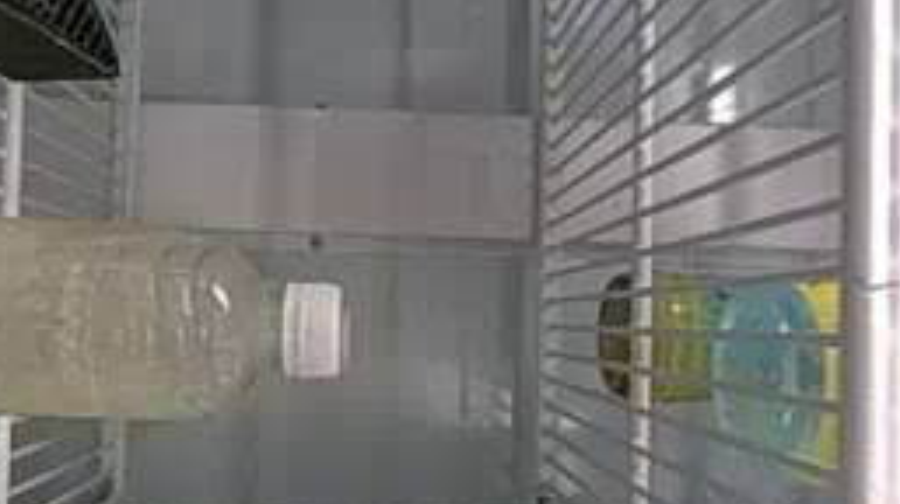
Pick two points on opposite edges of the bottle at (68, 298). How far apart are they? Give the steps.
Actual span ≈ 5.8 cm
Endpoints: (64, 416), (72, 223)
Apparent span = √((72 − 64)² + (416 − 223)²) = 193 px
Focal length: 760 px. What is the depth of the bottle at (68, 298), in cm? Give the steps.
Depth = focal length × actual span ÷ apparent span = 760 × 5.8 ÷ 193 = 22.8 cm
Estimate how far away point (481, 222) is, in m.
0.508
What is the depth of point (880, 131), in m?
0.173
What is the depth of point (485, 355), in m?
0.533
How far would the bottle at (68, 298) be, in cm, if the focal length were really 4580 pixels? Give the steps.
Depth = focal length × actual span ÷ apparent span = 4580 × 5.8 ÷ 193 = 137.6 cm
